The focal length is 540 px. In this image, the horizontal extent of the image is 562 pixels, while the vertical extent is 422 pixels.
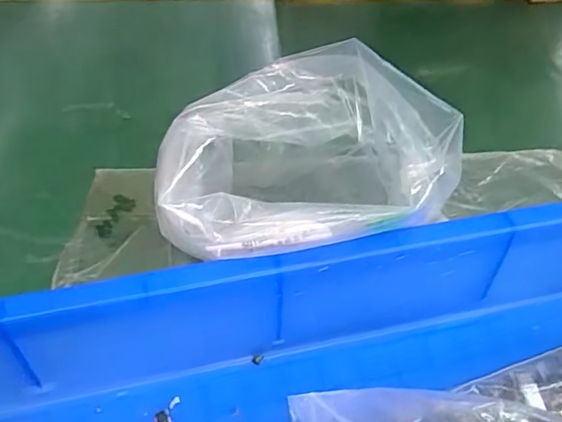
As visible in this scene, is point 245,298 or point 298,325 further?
point 298,325

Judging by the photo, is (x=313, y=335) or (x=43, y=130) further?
(x=43, y=130)

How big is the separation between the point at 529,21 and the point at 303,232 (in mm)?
1772

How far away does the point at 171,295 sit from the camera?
0.811ft

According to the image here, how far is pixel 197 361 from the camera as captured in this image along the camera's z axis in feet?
0.954

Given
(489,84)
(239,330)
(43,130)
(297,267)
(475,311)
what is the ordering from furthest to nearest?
(489,84) > (43,130) > (475,311) > (239,330) > (297,267)

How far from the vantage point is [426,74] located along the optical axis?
6.236 feet

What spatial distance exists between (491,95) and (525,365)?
1.695 metres

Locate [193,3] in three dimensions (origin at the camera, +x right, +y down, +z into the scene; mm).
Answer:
(-331, -786, 2053)

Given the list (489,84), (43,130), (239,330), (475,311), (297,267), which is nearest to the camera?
(297,267)

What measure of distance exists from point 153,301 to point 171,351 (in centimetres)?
4.7

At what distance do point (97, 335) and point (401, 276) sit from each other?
0.499 ft

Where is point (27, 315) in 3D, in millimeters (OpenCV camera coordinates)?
(-109, 45, 233)

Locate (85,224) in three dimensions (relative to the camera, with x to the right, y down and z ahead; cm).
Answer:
(-12.9, 0.9, 35.9)

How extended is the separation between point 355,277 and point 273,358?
0.068 meters

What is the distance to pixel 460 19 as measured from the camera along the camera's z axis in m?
1.848

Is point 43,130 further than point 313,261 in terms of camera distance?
Yes

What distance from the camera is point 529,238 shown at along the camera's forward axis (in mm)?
277

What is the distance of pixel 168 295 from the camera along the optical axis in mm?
247

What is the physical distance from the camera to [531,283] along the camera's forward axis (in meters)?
0.314

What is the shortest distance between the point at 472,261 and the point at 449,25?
1.787 metres

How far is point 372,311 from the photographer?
301 millimetres

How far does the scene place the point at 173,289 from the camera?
24.6cm
